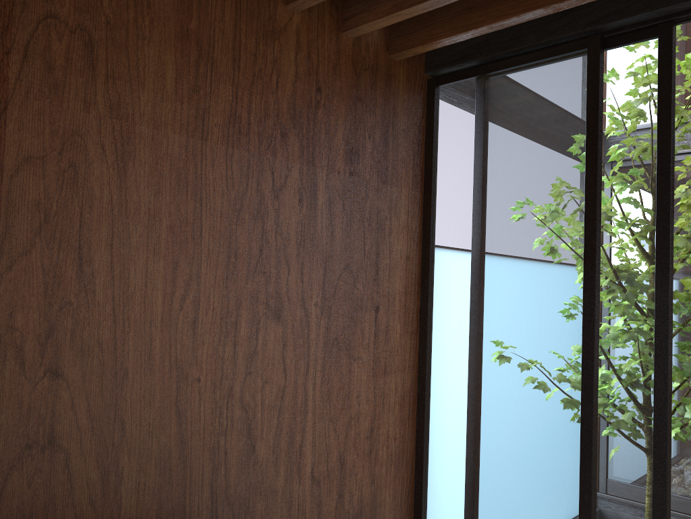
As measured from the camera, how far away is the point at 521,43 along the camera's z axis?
7.72 feet

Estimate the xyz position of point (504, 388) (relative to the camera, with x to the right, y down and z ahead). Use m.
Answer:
(0.59, 0.49, 2.35)

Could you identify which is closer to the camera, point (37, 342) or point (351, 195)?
point (37, 342)

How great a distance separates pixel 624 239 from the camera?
2.12m

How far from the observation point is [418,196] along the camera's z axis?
8.64 ft

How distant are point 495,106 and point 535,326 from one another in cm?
91

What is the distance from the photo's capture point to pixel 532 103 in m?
2.34

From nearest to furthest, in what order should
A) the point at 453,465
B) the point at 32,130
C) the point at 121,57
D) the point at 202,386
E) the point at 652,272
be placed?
the point at 32,130
the point at 121,57
the point at 202,386
the point at 652,272
the point at 453,465

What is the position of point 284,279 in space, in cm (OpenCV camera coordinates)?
(-25, 6, 207)

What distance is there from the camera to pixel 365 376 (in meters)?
2.37

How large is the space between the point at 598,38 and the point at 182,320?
1.74 metres

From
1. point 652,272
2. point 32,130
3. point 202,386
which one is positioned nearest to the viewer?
point 32,130

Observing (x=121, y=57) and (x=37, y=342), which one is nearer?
(x=37, y=342)

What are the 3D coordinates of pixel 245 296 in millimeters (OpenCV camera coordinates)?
(-356, 109, 1950)

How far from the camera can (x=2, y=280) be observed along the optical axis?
1428 mm

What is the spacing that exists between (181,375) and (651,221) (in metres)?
1.63

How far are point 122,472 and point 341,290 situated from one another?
98 centimetres

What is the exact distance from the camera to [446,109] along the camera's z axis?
262 cm

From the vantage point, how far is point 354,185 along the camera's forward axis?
233cm

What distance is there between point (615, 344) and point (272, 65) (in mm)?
1539

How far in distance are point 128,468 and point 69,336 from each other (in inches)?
16.1

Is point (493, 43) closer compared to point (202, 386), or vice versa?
point (202, 386)

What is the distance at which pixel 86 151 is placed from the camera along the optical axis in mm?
1577
